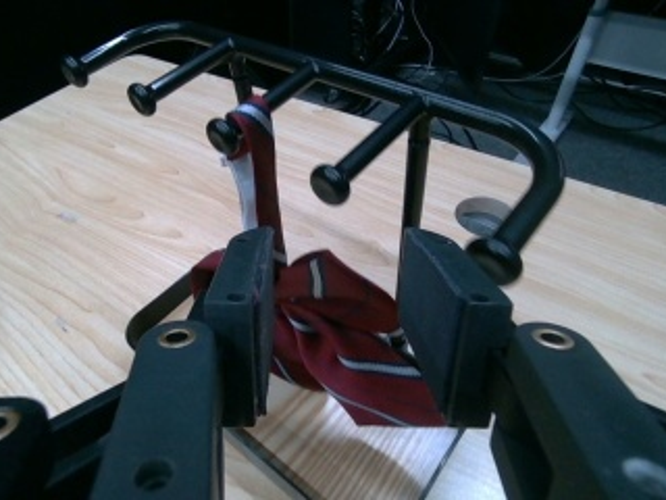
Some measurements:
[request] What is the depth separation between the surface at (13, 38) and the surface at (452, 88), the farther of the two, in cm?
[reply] The additional distance from the camera to the surface at (452, 88), beyond the surface at (13, 38), is 111.5 cm.
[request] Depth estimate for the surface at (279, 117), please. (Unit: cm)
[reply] In this image, the depth of the surface at (279, 117) is roughly 50.0 cm.
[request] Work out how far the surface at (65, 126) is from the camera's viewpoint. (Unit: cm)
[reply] Along the camera's viewing axis, the surface at (65, 126) is 50.5 cm out.
